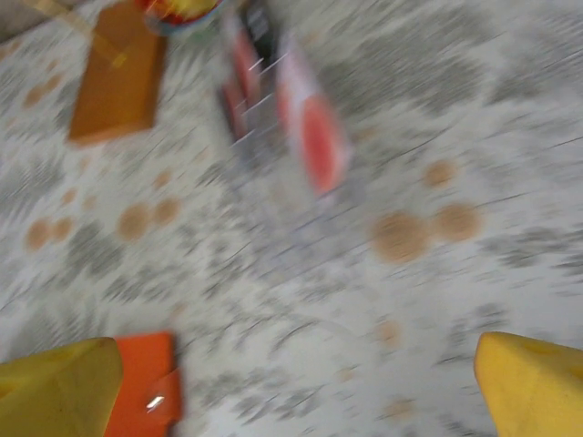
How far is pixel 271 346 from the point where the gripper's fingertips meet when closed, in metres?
0.18

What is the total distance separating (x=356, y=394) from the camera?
9.21 inches

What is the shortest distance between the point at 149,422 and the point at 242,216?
0.18m

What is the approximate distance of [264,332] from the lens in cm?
27.2

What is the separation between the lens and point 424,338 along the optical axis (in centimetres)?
22.9

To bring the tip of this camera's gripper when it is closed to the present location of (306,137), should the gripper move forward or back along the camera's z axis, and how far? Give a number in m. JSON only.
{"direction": "forward", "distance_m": 0.107}

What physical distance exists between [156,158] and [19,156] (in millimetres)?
254

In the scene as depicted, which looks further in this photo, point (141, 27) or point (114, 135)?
point (141, 27)

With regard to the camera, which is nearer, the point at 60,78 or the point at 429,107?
the point at 429,107

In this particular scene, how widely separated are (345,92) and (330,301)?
0.18 metres

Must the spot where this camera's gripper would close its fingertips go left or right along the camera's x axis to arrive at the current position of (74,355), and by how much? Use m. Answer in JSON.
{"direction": "left", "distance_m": 0.051}

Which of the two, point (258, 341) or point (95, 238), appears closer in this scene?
point (258, 341)

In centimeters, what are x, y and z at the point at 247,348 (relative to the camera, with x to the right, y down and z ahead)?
(-3.6, 10.0, 27.3)

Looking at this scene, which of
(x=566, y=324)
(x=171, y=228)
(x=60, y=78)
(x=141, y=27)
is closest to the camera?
(x=566, y=324)

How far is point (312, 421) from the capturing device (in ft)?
0.79

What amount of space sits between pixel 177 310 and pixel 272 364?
101 mm

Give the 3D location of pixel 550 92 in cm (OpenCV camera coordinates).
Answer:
(18.0, -8.8, 24.6)

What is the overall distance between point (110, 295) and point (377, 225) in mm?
262

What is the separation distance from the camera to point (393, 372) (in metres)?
0.23

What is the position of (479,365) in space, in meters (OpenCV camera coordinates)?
(0.049, 0.039, 0.092)

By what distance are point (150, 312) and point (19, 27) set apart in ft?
1.97

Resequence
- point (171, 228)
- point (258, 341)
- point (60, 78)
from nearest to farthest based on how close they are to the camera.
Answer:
point (258, 341), point (171, 228), point (60, 78)

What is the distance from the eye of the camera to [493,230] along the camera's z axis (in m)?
0.23

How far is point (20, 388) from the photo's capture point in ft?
0.23

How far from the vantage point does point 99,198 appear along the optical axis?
39.2cm

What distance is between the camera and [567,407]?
6.4cm

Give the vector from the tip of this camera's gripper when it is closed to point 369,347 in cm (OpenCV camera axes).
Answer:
(5.0, 5.2, 14.7)
